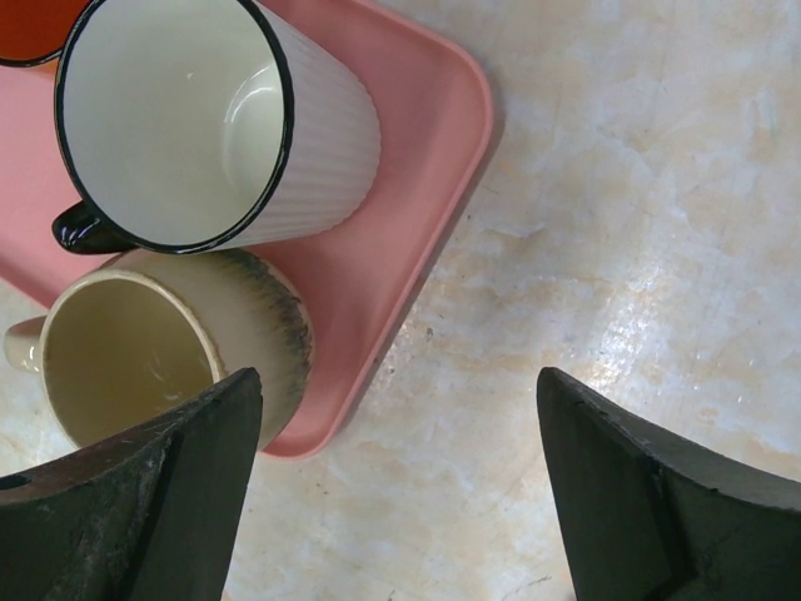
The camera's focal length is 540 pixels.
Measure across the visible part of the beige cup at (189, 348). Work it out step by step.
Actual size ≈ 13.4 cm
Edges: (4, 345), (310, 350)
Apparent size = sqrt((310 - 4)^2 + (350 - 345)^2) = 306 px
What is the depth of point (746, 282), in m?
0.23
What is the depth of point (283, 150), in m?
0.16
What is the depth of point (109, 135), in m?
0.20
